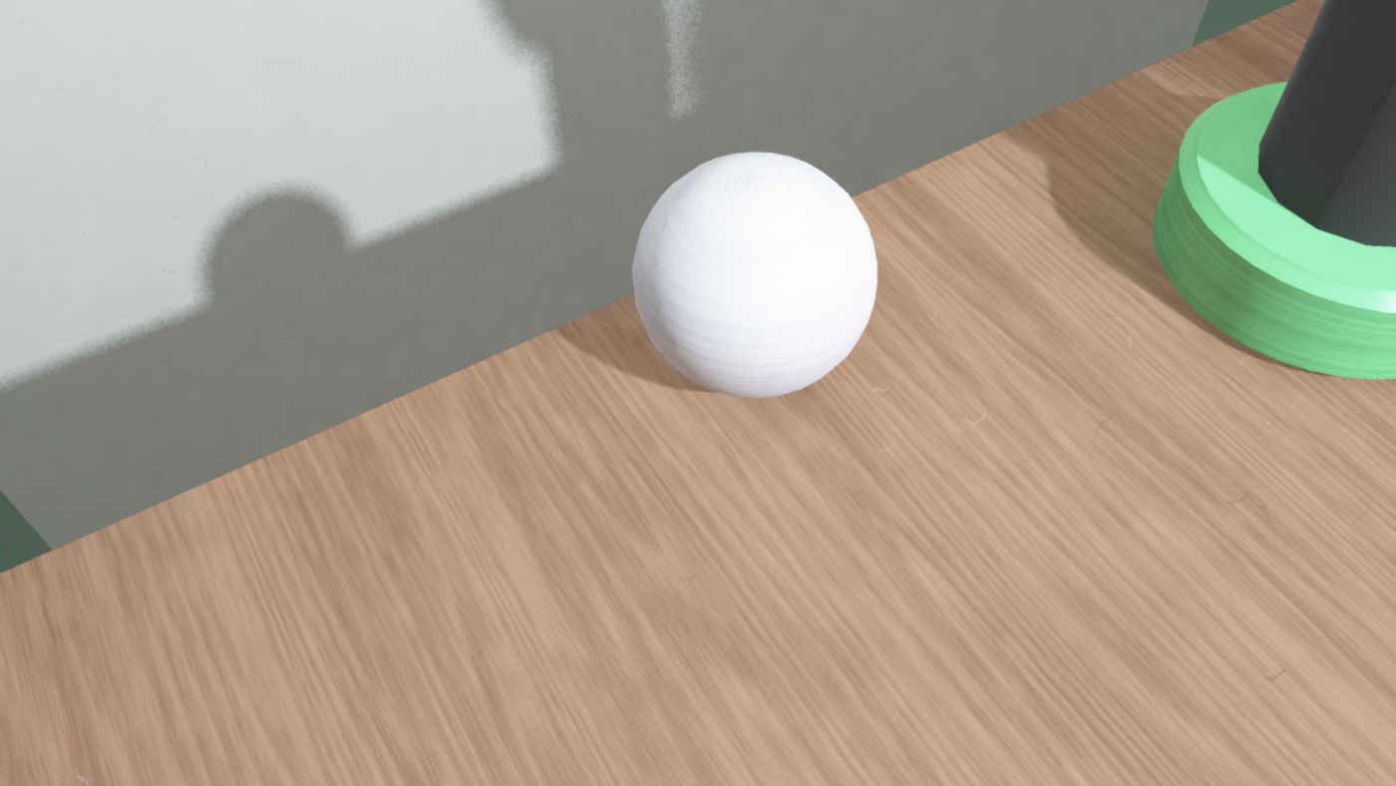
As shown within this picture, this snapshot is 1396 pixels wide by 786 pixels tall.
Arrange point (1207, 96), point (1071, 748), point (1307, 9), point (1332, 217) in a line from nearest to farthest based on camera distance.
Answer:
point (1071, 748) → point (1332, 217) → point (1207, 96) → point (1307, 9)

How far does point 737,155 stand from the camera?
304 millimetres

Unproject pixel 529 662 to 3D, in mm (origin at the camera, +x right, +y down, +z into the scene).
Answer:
(-41, 66, 282)

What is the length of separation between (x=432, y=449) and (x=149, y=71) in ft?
1.207

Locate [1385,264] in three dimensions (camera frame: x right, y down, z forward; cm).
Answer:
(18.7, -3.5, 31.3)

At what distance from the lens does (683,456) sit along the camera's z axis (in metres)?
0.320

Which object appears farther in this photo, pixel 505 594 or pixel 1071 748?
pixel 505 594

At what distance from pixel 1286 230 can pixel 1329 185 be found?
0.016 metres

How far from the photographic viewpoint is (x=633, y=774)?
264 mm

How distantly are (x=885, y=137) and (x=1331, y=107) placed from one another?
64.0 cm

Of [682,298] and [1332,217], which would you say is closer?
[682,298]

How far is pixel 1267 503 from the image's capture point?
307 mm

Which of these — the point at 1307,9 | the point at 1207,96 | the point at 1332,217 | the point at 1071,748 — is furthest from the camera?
the point at 1307,9

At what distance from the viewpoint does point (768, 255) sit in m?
0.283

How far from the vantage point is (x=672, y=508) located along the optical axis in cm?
30.9

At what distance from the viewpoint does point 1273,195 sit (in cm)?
33.1

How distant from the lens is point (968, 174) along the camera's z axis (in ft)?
1.284

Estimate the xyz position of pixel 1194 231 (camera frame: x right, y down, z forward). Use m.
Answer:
(0.145, -0.047, 0.336)

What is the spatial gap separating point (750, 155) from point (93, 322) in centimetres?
50.4

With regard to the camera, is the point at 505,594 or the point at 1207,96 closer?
the point at 505,594

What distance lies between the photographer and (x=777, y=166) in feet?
0.971

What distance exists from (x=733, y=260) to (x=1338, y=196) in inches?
6.63

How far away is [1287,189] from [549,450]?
220mm
